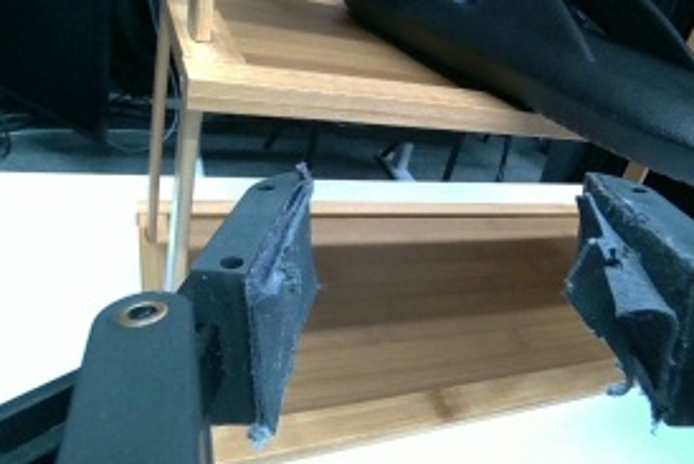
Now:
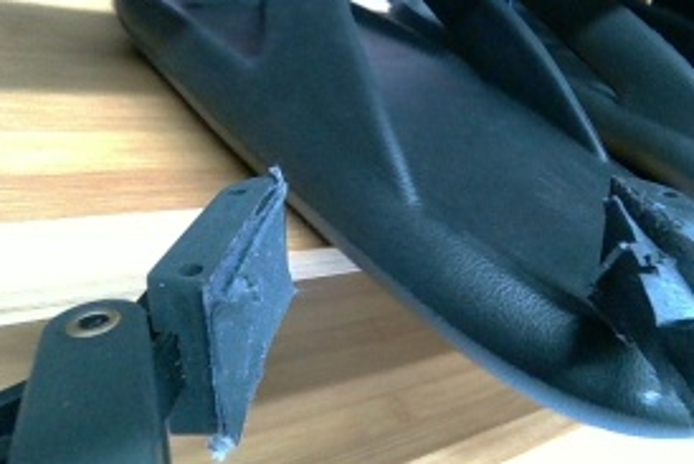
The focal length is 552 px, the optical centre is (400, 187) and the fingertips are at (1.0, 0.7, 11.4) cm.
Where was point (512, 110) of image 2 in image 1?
[635, 53]
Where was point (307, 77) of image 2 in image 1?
[514, 4]
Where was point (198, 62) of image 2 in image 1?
[422, 9]
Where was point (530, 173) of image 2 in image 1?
[654, 81]
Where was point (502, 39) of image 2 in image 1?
[628, 5]
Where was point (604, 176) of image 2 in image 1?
out of view
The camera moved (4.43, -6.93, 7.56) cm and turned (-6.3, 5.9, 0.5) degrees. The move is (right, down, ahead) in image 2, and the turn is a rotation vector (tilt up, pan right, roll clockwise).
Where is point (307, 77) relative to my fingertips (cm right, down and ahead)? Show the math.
Same point in image 1: (514, 4)
Lens distortion: small
Corrected for the turn = (514, 4) rotated by (6.3, -5.9, -0.5) degrees = (457, -63)
Shift in x = 457 - 307 = 150 px
Pixels from centre = 457 - 400 = 57 px
Depth = (focal length * move right - pixels from centre * move ahead) / shift = (552 * 4.43 - 57 * 7.56) / 150 = (2445.36 - 430.92) / 150 = 2014.44 / 150 = 13.4 cm
Right of the camera = (x - centre x) * depth / focal length = (307 - 400) * 13.4 / 552 = -2.3 cm
Down from the camera = (y - centre y) * depth / focal length = (77 - 187) * 13.4 / 552 = -2.7 cm
From the fingertips = (right, down, depth) - fingertips = (-2.3, -2.7, 13.4) - (1.0, 0.7, 11.4) = (-3.3, -3.4, 2.0) cm
Between the fingers? no
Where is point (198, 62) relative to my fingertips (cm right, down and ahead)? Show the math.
Same point in image 1: (422, 9)
Lens distortion: small
Corrected for the turn = (422, 9) rotated by (6.3, -5.9, -0.5) degrees = (363, -61)
Shift in x = 363 - 198 = 165 px
Pixels from centre = 363 - 400 = -37 px
Depth = (focal length * move right - pixels from centre * move ahead) / shift = (552 * 4.43 - (-37) * 7.56) / 165 = (2445.36 - (-279.72)) / 165 = 2725.08 / 165 = 16.5 cm
Right of the camera = (x - centre x) * depth / focal length = (198 - 400) * 16.5 / 552 = -6.0 cm
Down from the camera = (y - centre y) * depth / focal length = (62 - 187) * 16.5 / 552 = -3.7 cm
From the fingertips = (right, down, depth) - fingertips = (-6.0, -3.7, 16.5) - (1.0, 0.7, 11.4) = (-7.0, -4.4, 5.1) cm
Between the fingers? no
